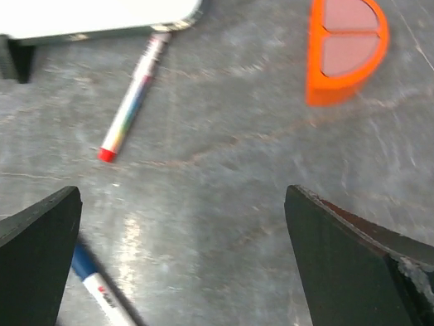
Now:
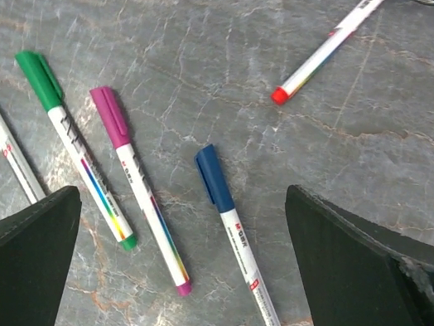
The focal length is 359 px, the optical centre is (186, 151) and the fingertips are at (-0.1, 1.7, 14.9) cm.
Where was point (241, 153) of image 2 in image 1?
[93, 219]
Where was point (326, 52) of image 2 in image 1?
[129, 102]
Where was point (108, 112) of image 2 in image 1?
out of view
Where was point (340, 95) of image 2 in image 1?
[162, 132]
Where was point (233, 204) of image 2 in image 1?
[97, 268]
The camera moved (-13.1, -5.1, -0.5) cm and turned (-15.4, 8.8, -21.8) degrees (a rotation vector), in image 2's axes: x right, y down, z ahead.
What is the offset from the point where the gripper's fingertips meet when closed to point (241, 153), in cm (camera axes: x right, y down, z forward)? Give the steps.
In image 1: (93, 219)
Lens distortion: small
Without the rotation = (93, 219) rotated by (15.4, -8.8, 21.8) degrees = (31, 72)
Shift in x = 31 - 241 = -210 px
Pixels from centre = 31 - 186 = -155 px
Depth = (focal length * move right - pixels from centre * move ahead) / shift = (359 * (-13.1) - (-155) * (-0.5)) / (-210) = (-4702.9 - 77.5) / (-210) = -4780.4 / (-210) = 22.8 cm
Right of the camera = (x - centre x) * depth / focal length = (241 - 186) * 22.8 / 359 = 3.5 cm
Down from the camera = (y - centre y) * depth / focal length = (153 - 151) * 22.8 / 359 = 0.1 cm
Offset = (right, down, depth) - fingertips = (3.5, 0.1, 22.8) - (-0.1, 1.7, 14.9) = (3.6, -1.6, 7.9) cm
Between the fingers? no
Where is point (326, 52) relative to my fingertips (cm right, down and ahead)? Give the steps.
In image 1: (129, 102)
Lens distortion: small
Without the rotation = (129, 102) rotated by (15.4, -8.8, 21.8) degrees = (109, -36)
Shift in x = 109 - 326 = -217 px
Pixels from centre = 109 - 186 = -77 px
Depth = (focal length * move right - pixels from centre * move ahead) / shift = (359 * (-13.1) - (-77) * (-0.5)) / (-217) = (-4702.9 - 38.5) / (-217) = -4741.4 / (-217) = 21.8 cm
Right of the camera = (x - centre x) * depth / focal length = (326 - 186) * 21.8 / 359 = 8.5 cm
Down from the camera = (y - centre y) * depth / focal length = (52 - 151) * 21.8 / 359 = -6.0 cm
Offset = (right, down, depth) - fingertips = (8.5, -6.0, 21.8) - (-0.1, 1.7, 14.9) = (8.6, -7.7, 6.9) cm
Between the fingers? no
